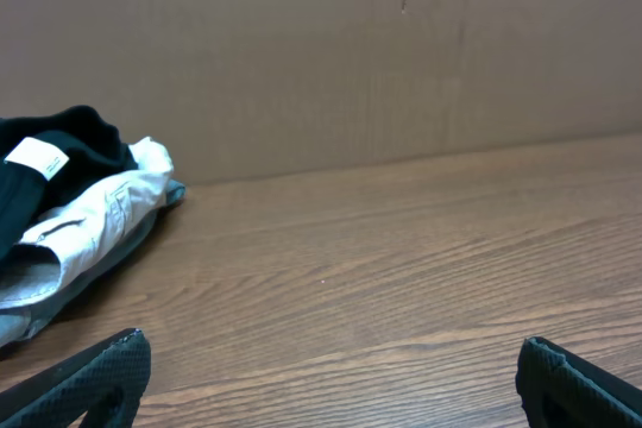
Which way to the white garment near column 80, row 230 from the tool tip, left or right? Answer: Left.
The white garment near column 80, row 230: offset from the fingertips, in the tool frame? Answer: 20.6cm to the left; 7.4cm down; 20.0cm forward.
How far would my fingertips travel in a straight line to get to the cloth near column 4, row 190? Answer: ~30.8cm.
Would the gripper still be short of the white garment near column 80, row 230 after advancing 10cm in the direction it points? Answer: Yes.
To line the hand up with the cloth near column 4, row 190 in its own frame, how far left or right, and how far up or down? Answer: 24.2cm to the left; 3.4cm down.
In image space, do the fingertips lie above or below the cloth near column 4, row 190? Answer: Below.
